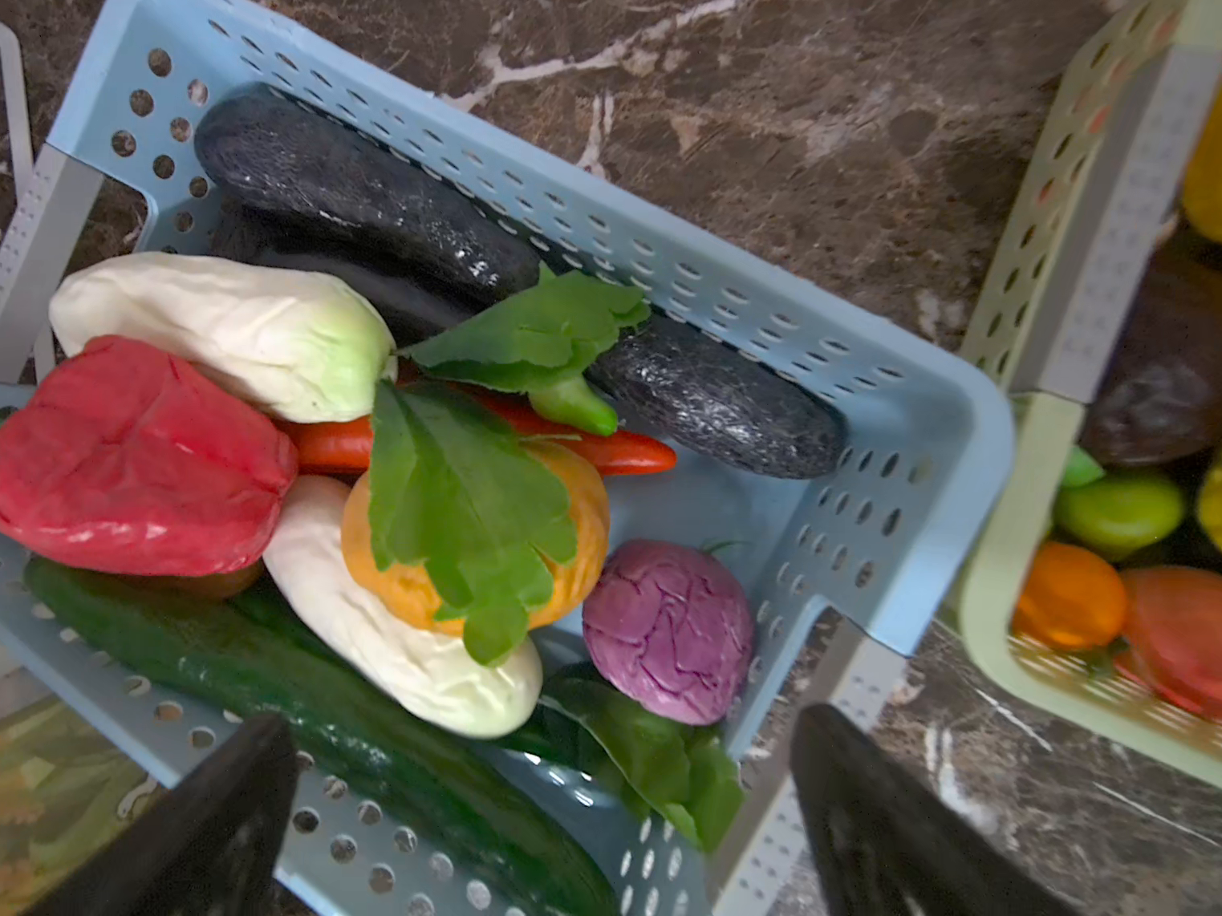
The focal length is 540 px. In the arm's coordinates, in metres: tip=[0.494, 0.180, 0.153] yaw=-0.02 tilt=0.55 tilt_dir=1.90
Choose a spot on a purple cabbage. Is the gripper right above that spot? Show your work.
Purple cabbage: pixel (667, 628)
Where the gripper would land: (596, 602)
Error right in the picture ≈ 0.024 m
Error up in the picture ≈ -0.006 m
Picture right, in the arm's axes = (cos(yaw), sin(yaw)) = (cos(-0.02), sin(-0.02)) = (1.000, -0.020)
Picture up, in the arm's axes = (-sin(yaw), cos(yaw)) = (0.020, 1.000)
Move = error right × picture right + error up × picture up = 0.024 × (1.000, -0.020) + (-0.006) × (0.020, 1.000) = (0.024, -0.006) m
Goal = tip + move = (0.494, 0.180) + (0.024, -0.006) = (0.518, 0.174) m
Distance to move = √(0.024² + (-0.006)²) = 0.025 m
Lined up (within 0.02 m)? 0.025 ≥ 0.02, so no
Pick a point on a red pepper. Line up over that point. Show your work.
Red pepper: pixel (134, 461)
Where the gripper would land: (596, 602)
Error right in the picture ≈ -0.124 m
Error up in the picture ≈ 0.046 m
Picture right, in the arm's axes = (cos(yaw), sin(yaw)) = (cos(-0.02), sin(-0.02)) = (1.000, -0.020)
Picture up, in the arm's axes = (-sin(yaw), cos(yaw)) = (0.020, 1.000)
Move = error right × picture right + error up × picture up = -0.124 × (1.000, -0.020) + 0.046 × (0.020, 1.000) = (-0.123, 0.048) m
Goal = tip + move = (0.494, 0.180) + (-0.123, 0.048) = (0.371, 0.228) m
Distance to move = √((-0.123)² + 0.048²) = 0.132 m
Lined up already (within 0.02 m)? 0.132 ≥ 0.02, so no
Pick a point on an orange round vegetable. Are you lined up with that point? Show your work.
Orange round vegetable: pixel (586, 516)
Where the gripper would land: (596, 602)
Error right in the picture ≈ -0.001 m
Error up in the picture ≈ 0.029 m
Picture right, in the arm's axes = (cos(yaw), sin(yaw)) = (cos(-0.02), sin(-0.02)) = (1.000, -0.020)
Picture up, in the arm's axes = (-sin(yaw), cos(yaw)) = (0.020, 1.000)
Move = error right × picture right + error up × picture up = -0.001 × (1.000, -0.020) + 0.029 × (0.020, 1.000) = (0.000, 0.029) m
Goal = tip + move = (0.494, 0.180) + (0.000, 0.029) = (0.494, 0.209) m
Distance to move = √(0.000² + 0.029²) = 0.029 m
Lined up (within 0.02 m)? 0.029 ≥ 0.02, so no
